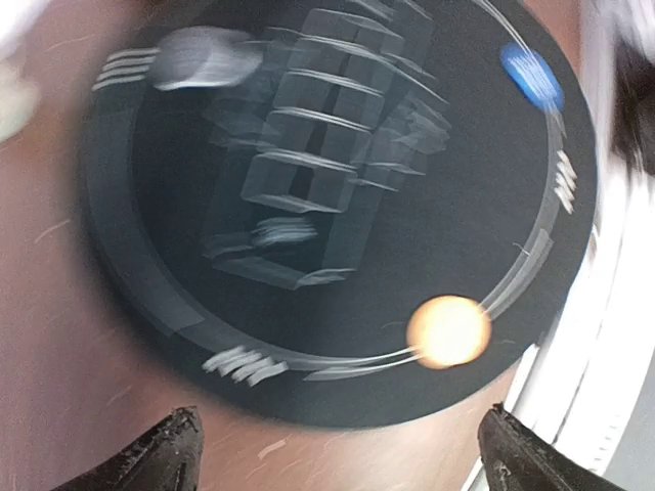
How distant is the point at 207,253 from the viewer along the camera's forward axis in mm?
234

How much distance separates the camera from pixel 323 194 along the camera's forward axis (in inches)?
9.36

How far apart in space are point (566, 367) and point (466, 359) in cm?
9.4

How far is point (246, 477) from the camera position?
22.0 cm

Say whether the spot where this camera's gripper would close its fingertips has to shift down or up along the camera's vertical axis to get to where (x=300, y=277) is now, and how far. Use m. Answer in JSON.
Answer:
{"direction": "up", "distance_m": 0.037}

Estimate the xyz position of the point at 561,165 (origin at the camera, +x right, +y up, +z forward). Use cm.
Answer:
(18.8, 7.6, 24.0)

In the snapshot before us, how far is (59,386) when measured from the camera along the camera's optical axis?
0.226 metres

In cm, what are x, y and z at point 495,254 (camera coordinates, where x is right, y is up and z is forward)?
(11.5, 0.1, 23.3)

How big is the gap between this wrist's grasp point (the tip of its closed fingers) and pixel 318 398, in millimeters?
140

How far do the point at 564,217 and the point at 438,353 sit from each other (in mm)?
150

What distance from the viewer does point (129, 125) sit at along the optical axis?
0.804 ft

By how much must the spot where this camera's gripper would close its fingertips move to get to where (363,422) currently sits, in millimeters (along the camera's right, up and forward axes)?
(18, -66, 129)

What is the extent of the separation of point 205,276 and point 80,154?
0.175 m

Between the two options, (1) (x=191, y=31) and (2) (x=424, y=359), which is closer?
(2) (x=424, y=359)

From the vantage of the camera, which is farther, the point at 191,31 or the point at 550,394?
the point at 191,31

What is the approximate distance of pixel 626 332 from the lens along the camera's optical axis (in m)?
0.226

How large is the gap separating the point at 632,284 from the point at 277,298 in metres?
0.306

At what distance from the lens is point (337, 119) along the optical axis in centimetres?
24.3

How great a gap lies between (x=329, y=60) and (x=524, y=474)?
0.285 metres

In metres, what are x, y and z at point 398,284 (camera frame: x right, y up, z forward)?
(0.042, -0.020, 0.232)

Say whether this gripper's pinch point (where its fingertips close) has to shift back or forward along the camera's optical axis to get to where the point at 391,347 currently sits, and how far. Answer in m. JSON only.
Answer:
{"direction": "forward", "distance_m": 0.134}

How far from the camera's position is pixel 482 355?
0.743 feet

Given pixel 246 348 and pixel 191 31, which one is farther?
pixel 191 31

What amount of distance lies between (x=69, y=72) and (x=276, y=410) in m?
0.394

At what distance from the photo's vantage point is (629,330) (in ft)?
0.743
